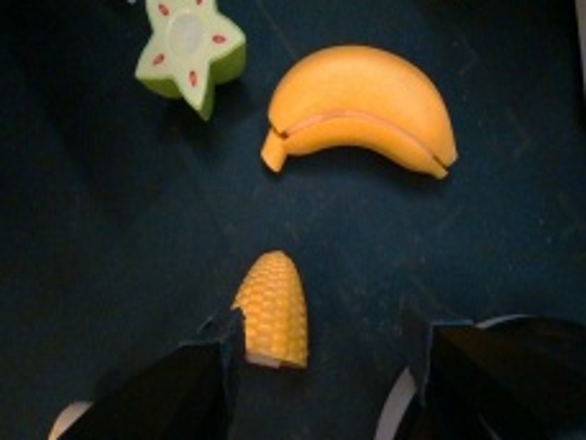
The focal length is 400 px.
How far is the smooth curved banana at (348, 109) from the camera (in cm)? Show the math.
Actual span ≈ 8.2 cm
Edge pixels: (269, 106), (445, 114)
Apparent span = √((445 - 269)² + (114 - 106)²) = 176 px
Distance from the camera = focal length × actual span / apparent span = 400 × 8.2 / 176 = 18.6 cm
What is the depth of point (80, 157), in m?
0.212
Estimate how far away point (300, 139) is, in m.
0.191
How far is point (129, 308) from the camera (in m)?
0.206
